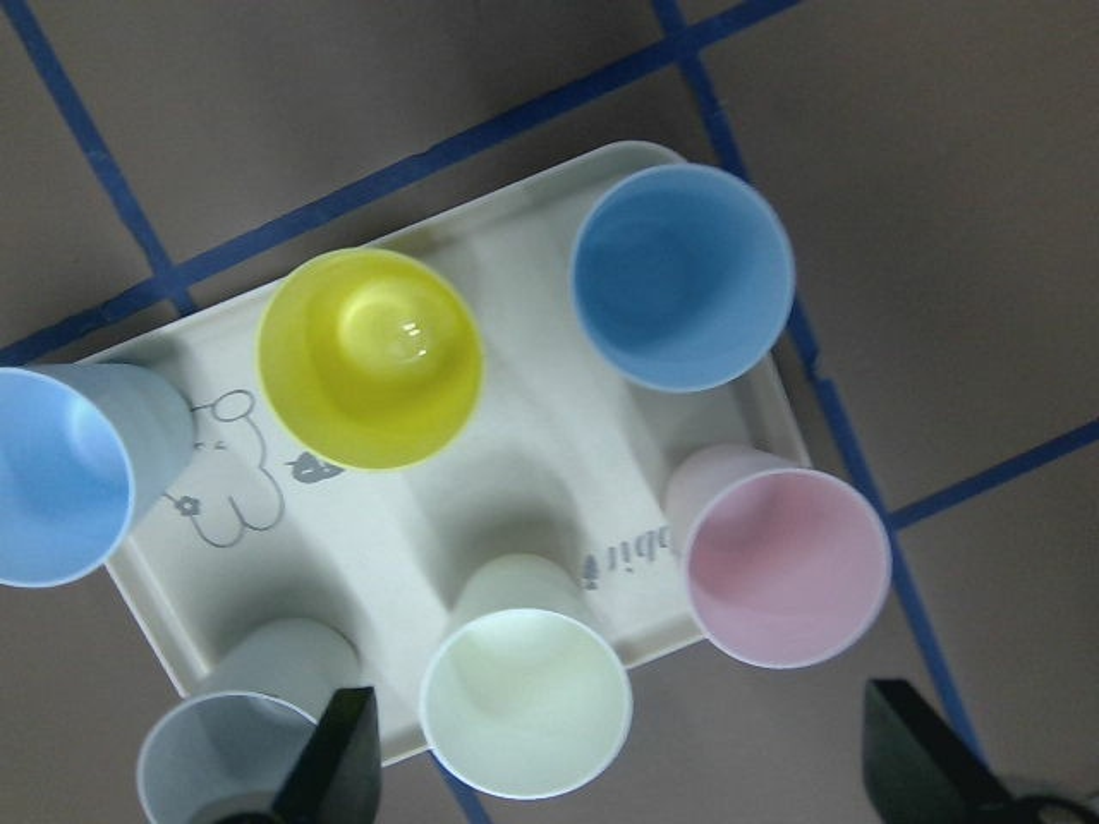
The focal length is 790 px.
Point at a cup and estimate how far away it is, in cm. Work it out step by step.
Pixel: (59, 488)
Edge pixels: (97, 364), (97, 567)
Apparent size = 567 − 364 = 203 px
True size ≈ 7.3 cm
Distance = focal length × true size / apparent size = 790 × 7.3 / 203 = 28.4 cm
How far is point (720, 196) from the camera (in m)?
0.278
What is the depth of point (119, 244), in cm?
31.4
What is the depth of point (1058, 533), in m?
0.346
